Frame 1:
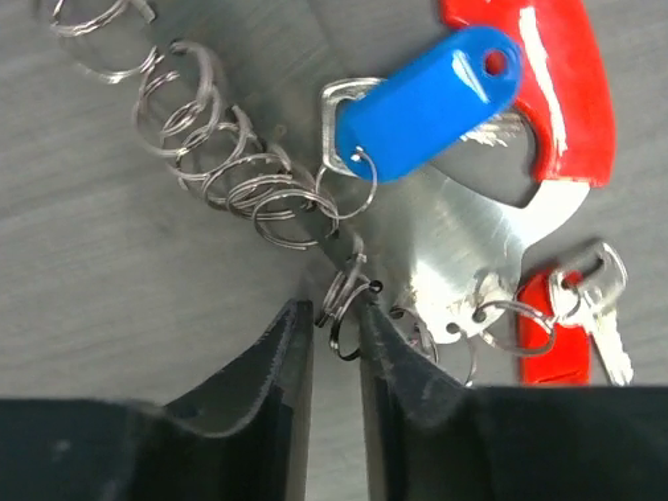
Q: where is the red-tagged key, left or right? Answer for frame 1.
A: right
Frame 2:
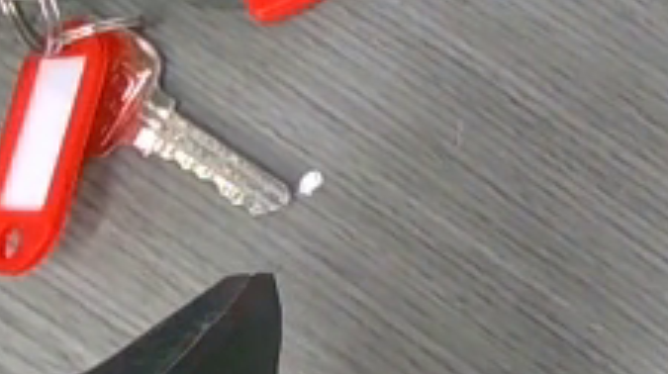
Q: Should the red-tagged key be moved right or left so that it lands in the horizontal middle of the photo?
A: right
